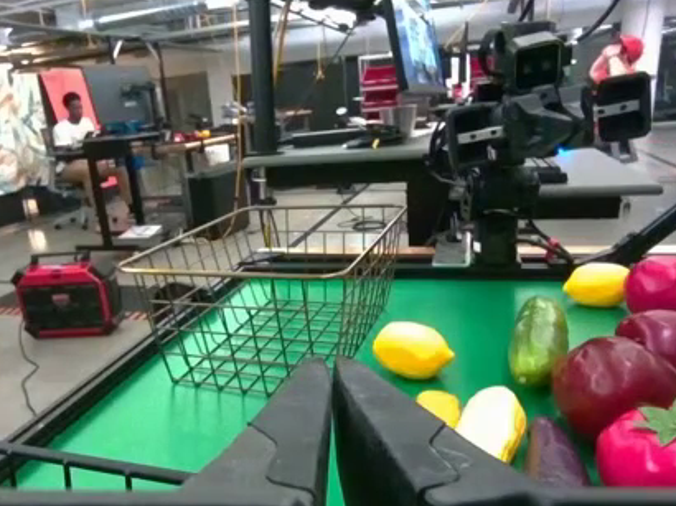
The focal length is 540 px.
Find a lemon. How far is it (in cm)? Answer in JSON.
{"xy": [411, 348], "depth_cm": 46.8}
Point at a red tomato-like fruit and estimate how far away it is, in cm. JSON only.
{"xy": [612, 378], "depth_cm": 35.2}
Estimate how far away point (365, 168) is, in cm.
108.0
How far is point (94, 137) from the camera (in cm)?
411.7
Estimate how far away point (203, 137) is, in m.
5.026
